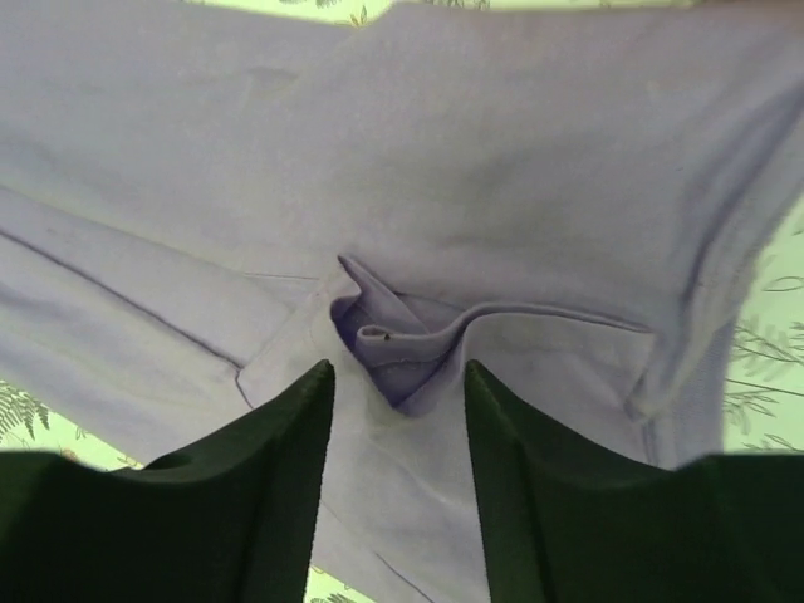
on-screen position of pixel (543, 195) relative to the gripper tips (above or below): above
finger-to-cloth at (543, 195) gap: 88 mm
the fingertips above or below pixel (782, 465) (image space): above
